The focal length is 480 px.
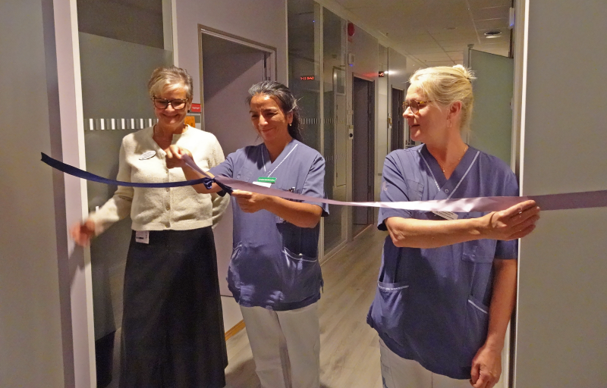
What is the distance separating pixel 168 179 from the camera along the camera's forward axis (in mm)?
2012

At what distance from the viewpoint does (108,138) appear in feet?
7.24

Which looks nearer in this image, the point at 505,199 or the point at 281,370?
the point at 505,199

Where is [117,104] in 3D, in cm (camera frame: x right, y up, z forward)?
(-89, 43, 226)

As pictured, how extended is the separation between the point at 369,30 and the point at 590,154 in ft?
20.8

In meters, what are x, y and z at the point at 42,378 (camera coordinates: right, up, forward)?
(-1.05, -0.74, 1.92)

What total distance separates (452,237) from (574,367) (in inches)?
16.1

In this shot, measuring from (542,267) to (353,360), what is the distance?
81.8 inches

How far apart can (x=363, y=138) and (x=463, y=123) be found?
18.9 feet

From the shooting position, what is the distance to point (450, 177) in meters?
1.36

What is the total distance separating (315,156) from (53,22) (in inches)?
45.4

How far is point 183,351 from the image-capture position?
229 cm

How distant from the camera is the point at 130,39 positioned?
241 cm

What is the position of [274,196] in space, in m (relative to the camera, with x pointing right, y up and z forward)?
(-0.11, -0.01, 1.72)

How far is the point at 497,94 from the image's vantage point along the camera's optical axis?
3.04m

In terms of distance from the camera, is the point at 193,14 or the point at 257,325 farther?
the point at 193,14

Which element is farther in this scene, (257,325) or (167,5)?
(167,5)

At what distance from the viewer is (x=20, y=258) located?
1.80 m

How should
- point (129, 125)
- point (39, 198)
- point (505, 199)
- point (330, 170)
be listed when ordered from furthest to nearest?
point (330, 170) → point (129, 125) → point (39, 198) → point (505, 199)

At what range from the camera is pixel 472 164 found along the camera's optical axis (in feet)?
4.43

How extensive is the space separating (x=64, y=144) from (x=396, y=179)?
4.48ft

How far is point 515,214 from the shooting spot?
1100mm

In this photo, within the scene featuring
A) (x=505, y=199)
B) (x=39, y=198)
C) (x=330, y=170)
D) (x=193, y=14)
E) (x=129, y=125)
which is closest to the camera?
(x=505, y=199)
